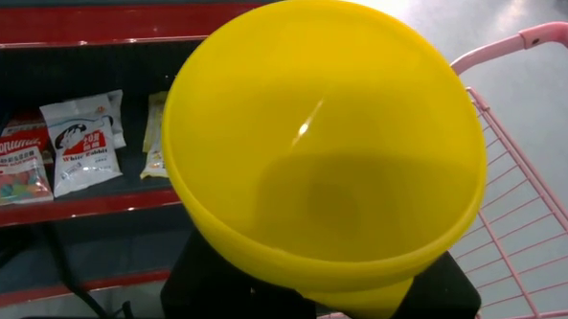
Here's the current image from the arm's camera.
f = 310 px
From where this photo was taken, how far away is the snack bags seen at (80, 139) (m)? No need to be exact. 0.65 m
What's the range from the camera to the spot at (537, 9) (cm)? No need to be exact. 221 cm
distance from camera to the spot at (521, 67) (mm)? 1847 mm
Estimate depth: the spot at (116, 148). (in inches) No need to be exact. 27 in
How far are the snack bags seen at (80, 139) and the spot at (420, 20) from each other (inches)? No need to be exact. 85 in
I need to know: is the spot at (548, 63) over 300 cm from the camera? no
